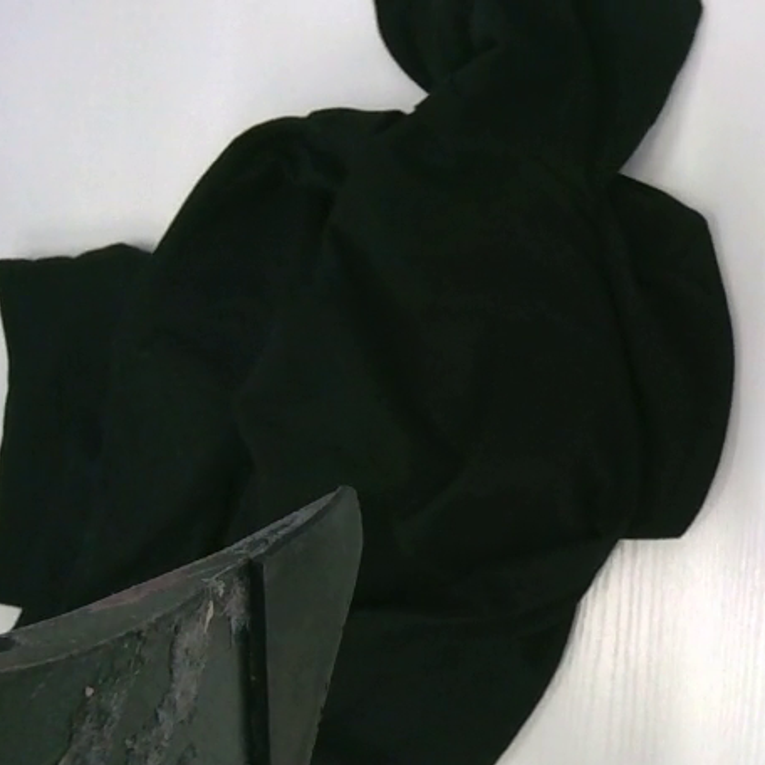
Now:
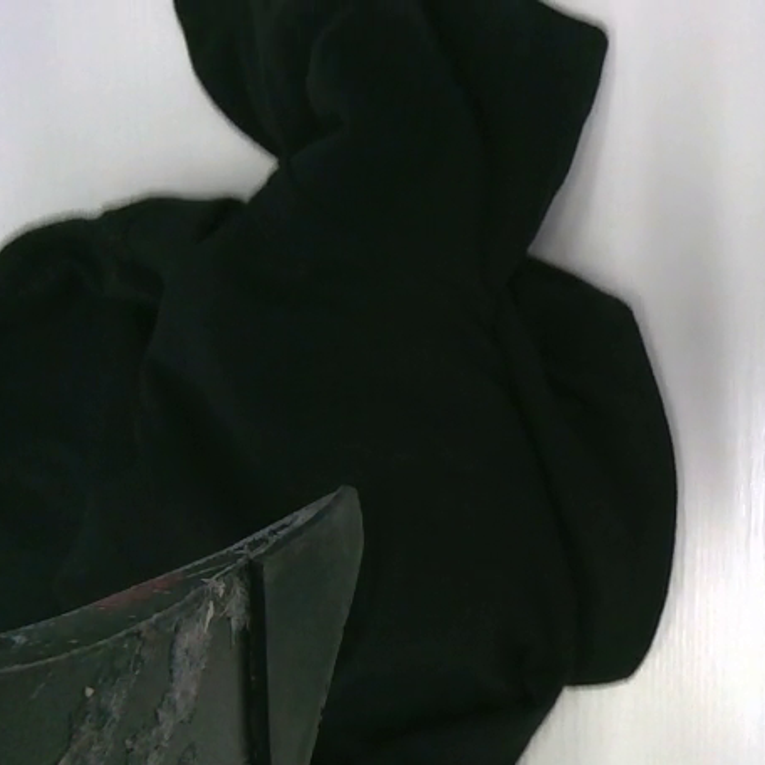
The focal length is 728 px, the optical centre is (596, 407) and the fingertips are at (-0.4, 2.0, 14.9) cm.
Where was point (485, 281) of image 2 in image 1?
[590, 182]
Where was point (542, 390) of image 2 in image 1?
[628, 274]
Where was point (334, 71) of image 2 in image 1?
[490, 1]
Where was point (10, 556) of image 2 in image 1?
[200, 387]
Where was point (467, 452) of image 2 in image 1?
[564, 316]
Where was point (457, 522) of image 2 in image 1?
[551, 373]
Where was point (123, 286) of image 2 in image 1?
[314, 173]
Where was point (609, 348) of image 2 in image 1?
[685, 250]
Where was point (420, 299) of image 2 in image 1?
[538, 189]
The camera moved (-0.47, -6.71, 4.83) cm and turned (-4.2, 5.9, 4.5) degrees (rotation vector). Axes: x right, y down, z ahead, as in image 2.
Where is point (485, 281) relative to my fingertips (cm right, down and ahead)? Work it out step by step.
Match in image 1: (590, 182)
Lens distortion: small
With the camera's turn undone = (590, 182) rotated by (4.2, -5.9, -4.5) degrees = (493, 124)
Disparity in y = 124 - 281 = -157 px
Pixels from centre = 124 - 407 = -283 px
Depth = (focal length × move down - pixels from centre × move ahead) / disparity = (728 × (-6.71) - (-283) × 4.83) / (-157) = (-4884.88 - (-1366.89)) / (-157) = -3517.99 / (-157) = 22.4 cm
Right of the camera = (x - centre x) × depth / focal length = (485 - 596) × 22.4 / 728 = -3.4 cm
Down from the camera = (y - centre y) × depth / focal length = (281 - 407) × 22.4 / 728 = -3.9 cm
Offset = (right, down, depth) - fingertips = (-3.4, -3.9, 22.4) - (-0.4, 2.0, 14.9) = (-3.0, -5.9, 7.5) cm
Between the fingers? no
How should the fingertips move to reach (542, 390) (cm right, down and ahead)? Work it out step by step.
Match in image 1: (628, 274)
Lens distortion: small
With the camera's turn undone = (628, 274) rotated by (4.2, -5.9, -4.5) degrees = (540, 219)
Disparity in y = 219 - 390 = -171 px
Pixels from centre = 219 - 407 = -188 px
Depth = (focal length × move down - pixels from centre × move ahead) / disparity = (728 × (-6.71) - (-188) × 4.83) / (-171) = (-4884.88 - (-908.04)) / (-171) = -3976.84 / (-171) = 23.3 cm
Right of the camera = (x - centre x) × depth / focal length = (542 - 596) × 23.3 / 728 = -1.7 cm
Down from the camera = (y - centre y) × depth / focal length = (390 - 407) × 23.3 / 728 = -0.5 cm
Offset = (right, down, depth) - fingertips = (-1.7, -0.5, 23.3) - (-0.4, 2.0, 14.9) = (-1.3, -2.5, 8.4) cm
Between the fingers? no
